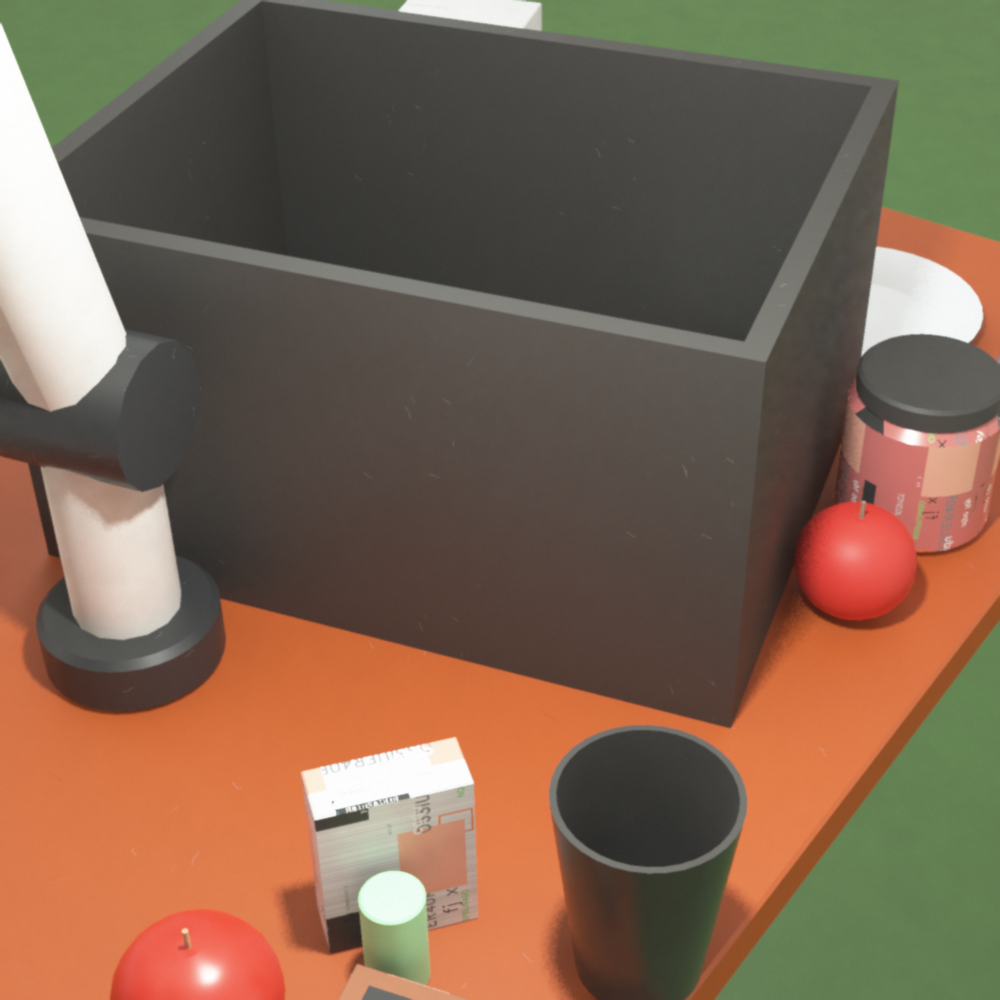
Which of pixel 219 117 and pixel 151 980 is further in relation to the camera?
pixel 219 117

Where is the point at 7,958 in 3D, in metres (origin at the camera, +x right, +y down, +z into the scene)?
(-0.218, 0.203, 0.767)

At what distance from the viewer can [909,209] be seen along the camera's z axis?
3040mm

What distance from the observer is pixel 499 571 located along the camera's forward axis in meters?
0.866

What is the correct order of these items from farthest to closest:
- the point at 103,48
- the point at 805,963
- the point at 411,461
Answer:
the point at 103,48 > the point at 805,963 > the point at 411,461

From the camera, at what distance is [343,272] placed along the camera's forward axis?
31.54 inches

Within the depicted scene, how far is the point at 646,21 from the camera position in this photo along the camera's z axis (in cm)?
371.2

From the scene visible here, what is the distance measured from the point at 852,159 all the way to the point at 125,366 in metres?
0.380

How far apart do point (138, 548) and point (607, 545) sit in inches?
9.05

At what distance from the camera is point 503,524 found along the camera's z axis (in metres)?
0.847

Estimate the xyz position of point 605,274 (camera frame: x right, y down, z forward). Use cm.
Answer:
(6.6, -14.1, 108.6)

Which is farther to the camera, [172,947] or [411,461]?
[411,461]

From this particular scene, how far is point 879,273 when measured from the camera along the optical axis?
1.206 metres

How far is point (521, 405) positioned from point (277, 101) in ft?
1.300

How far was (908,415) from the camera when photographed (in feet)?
3.029

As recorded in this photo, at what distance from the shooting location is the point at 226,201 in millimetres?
1073

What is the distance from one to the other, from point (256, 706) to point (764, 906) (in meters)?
0.276
